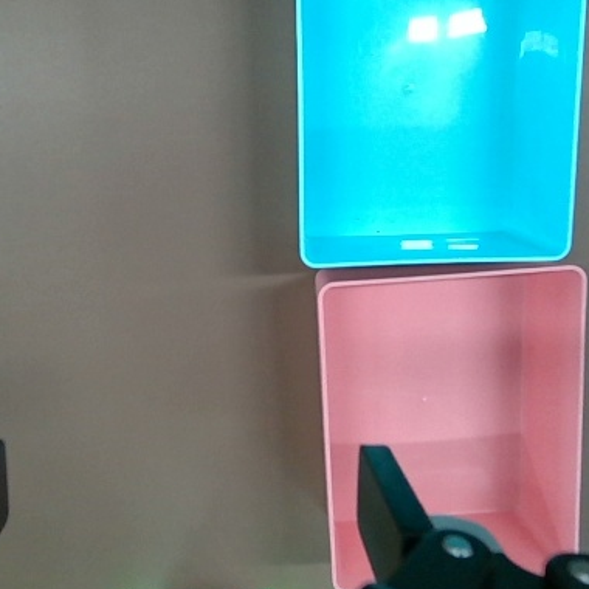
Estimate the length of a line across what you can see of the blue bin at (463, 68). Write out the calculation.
Real size: about 24.9 cm
Opposite edges: (299, 71), (581, 67)
Apparent size = sqrt((581 - 299)^2 + (71 - 67)^2) = 282 px
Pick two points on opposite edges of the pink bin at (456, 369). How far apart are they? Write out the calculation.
Real size: about 24.9 cm
Opposite edges: (325, 432), (581, 424)
Apparent size = sqrt((581 - 325)^2 + (432 - 424)^2) = 256 px
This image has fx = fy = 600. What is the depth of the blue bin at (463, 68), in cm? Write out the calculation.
Distance from the camera = focal length * real size / apparent size = 600 * 24.9 / 282 = 53.0 cm
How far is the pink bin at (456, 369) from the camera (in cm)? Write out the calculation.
Distance from the camera = focal length * real size / apparent size = 600 * 24.9 / 256 = 58.4 cm
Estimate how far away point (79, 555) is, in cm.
69.0
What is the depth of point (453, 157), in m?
0.611
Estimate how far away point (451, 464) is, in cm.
66.2
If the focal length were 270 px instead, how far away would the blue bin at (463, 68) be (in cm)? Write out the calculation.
Distance from the camera = focal length * real size / apparent size = 270 * 24.9 / 282 = 23.8 cm
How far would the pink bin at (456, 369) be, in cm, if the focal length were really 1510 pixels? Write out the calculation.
Distance from the camera = focal length * real size / apparent size = 1510 * 24.9 / 256 = 146.9 cm
